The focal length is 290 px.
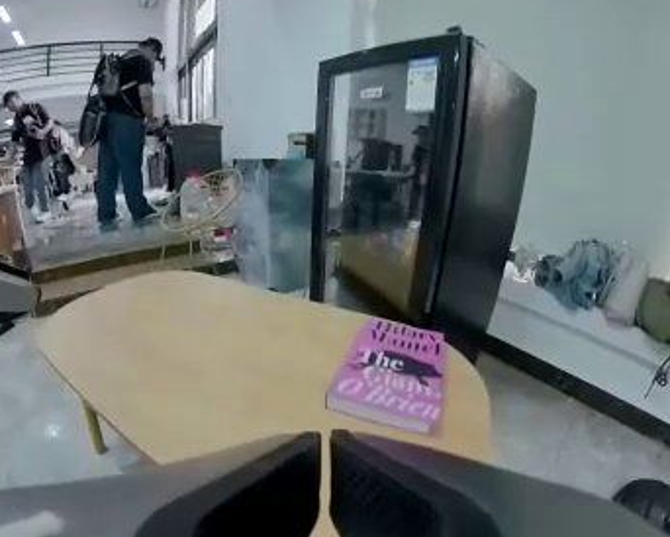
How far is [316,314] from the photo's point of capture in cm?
68.3

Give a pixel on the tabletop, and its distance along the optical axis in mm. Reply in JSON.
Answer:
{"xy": [189, 343], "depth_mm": 538}

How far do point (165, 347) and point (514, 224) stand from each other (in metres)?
0.95

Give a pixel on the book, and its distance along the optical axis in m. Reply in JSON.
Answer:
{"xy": [388, 373], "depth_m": 0.452}

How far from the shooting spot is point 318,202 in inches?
31.58

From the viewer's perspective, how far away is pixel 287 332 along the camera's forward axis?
606mm

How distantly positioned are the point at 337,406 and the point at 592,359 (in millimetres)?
1164

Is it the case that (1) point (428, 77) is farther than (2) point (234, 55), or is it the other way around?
(2) point (234, 55)

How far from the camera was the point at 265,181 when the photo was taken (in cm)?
155.4

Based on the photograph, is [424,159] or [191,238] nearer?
[424,159]

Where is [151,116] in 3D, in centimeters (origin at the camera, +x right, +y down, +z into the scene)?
(-155.1, -132.7, 215.1)

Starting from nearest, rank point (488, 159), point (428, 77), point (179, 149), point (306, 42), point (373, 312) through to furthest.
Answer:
point (428, 77), point (488, 159), point (373, 312), point (306, 42), point (179, 149)

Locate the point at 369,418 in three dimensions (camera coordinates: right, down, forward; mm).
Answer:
(50, 214, 391)

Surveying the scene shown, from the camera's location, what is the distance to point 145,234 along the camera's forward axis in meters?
2.16

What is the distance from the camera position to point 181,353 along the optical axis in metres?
0.51

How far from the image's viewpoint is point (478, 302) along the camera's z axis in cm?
81.0

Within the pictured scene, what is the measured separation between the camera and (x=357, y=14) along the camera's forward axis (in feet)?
5.04

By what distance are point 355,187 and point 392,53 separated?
320mm

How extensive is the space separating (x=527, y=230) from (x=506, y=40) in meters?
0.91
